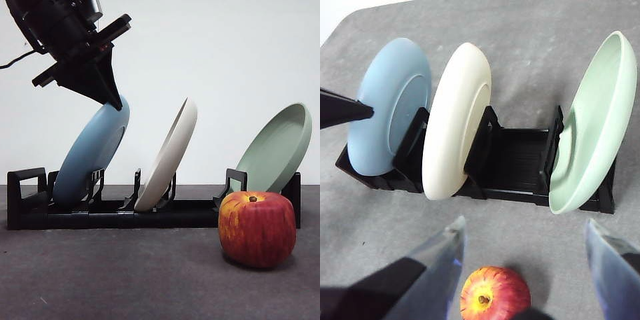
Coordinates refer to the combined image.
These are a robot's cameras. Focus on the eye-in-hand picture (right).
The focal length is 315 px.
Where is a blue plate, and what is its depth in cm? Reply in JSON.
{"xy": [391, 105], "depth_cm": 39.1}
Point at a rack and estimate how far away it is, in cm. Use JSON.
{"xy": [514, 164], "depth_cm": 46.2}
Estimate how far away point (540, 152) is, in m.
0.46
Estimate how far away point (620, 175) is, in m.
0.41
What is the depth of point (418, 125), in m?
0.47
